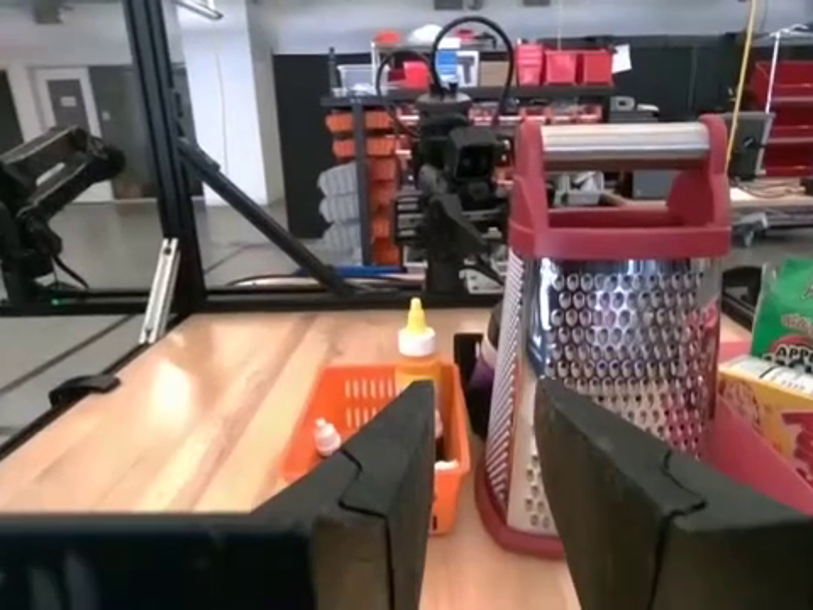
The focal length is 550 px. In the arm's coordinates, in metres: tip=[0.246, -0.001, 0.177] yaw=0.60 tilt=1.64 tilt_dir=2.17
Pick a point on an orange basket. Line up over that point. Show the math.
Orange basket: pixel (337, 400)
Going straight down, the gripper lands: below the picture
Gap right in the picture ≈ -0.091 m
Gap up in the picture ≈ 0.312 m
Picture right, in the arm's axes = (cos(yaw), sin(yaw)) = (cos(0.60), sin(0.60)) = (0.825, 0.565)
Picture up, in the arm's axes = (-sin(yaw), cos(yaw)) = (-0.565, 0.825)
Move = gap right × picture right + gap up × picture up = -0.091 × (0.825, 0.565) + 0.312 × (-0.565, 0.825) = (-0.251, 0.206) m
Target = tip + move = (0.246, -0.001) + (-0.251, 0.206) = (-0.005, 0.205) m
Distance to move = √((-0.251)² + 0.206²) = 0.325 m
Lined up already (within 0.02 m)? 0.325 ≥ 0.02, so no
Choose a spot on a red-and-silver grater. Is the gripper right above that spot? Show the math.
Red-and-silver grater: pixel (613, 322)
Going straight down, the gripper lands: below the picture
Gap right in the picture ≈ 0.086 m
Gap up in the picture ≈ 0.176 m
Picture right, in the arm's axes = (cos(yaw), sin(yaw)) = (cos(0.60), sin(0.60)) = (0.825, 0.565)
Picture up, in the arm's axes = (-sin(yaw), cos(yaw)) = (-0.565, 0.825)
Move = gap right × picture right + gap up × picture up = 0.086 × (0.825, 0.565) + 0.176 × (-0.565, 0.825) = (-0.028, 0.194) m
Target = tip + move = (0.246, -0.001) + (-0.028, 0.194) = (0.218, 0.193) m
Distance to move = √((-0.028)² + 0.194²) = 0.196 m
Lined up (within 0.02 m)? 0.196 ≥ 0.02, so no
